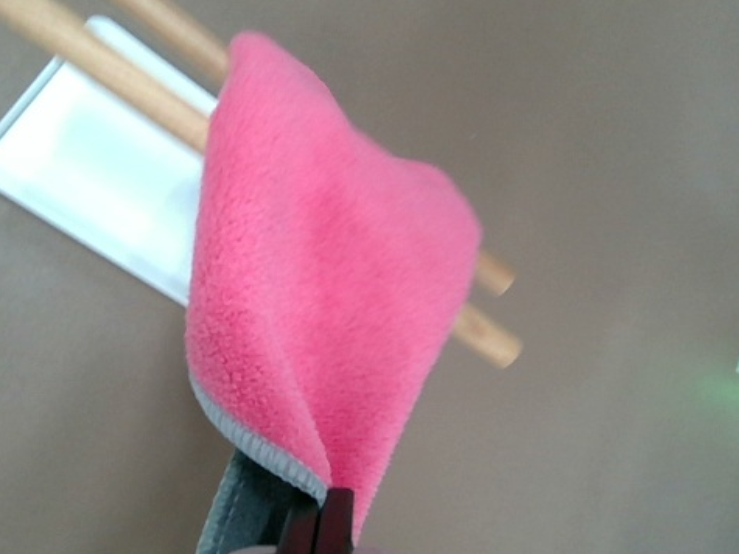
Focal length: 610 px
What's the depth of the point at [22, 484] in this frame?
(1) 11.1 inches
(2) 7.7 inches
(1) 11.1 inches
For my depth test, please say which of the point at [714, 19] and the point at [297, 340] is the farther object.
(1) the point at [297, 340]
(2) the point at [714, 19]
(2) the point at [714, 19]
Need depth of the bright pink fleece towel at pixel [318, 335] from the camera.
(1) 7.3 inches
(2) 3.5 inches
(1) 7.3 inches
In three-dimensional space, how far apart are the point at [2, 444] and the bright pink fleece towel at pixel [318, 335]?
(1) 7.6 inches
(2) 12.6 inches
(1) 7.6 inches
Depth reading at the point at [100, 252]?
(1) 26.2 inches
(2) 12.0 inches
(2) 12.0 inches
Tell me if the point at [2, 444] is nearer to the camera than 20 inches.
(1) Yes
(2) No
(1) Yes
